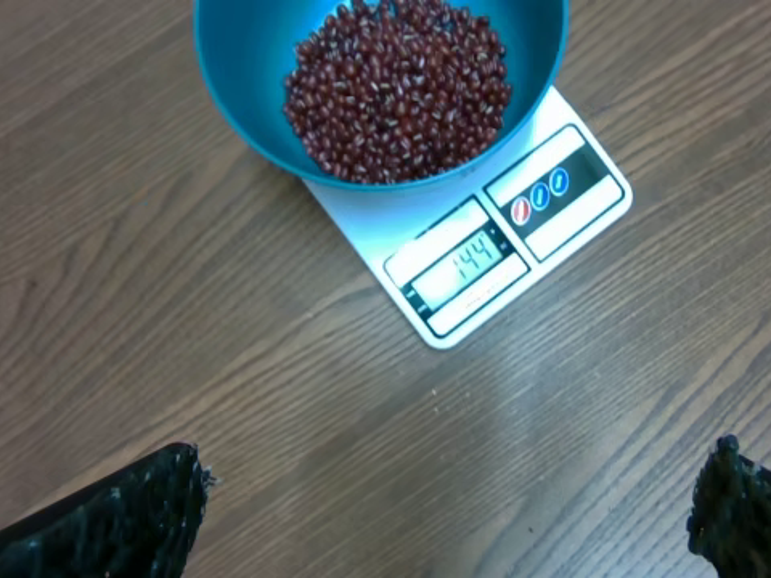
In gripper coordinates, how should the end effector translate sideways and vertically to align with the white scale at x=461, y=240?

Right by 0.2 centimeters, down by 3.5 centimeters

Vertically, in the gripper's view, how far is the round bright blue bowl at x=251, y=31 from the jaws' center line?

Up by 7.5 centimeters

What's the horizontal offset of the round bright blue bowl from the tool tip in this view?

Left by 10.5 centimeters

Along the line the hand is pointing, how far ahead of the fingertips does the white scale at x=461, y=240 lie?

21.4 centimeters

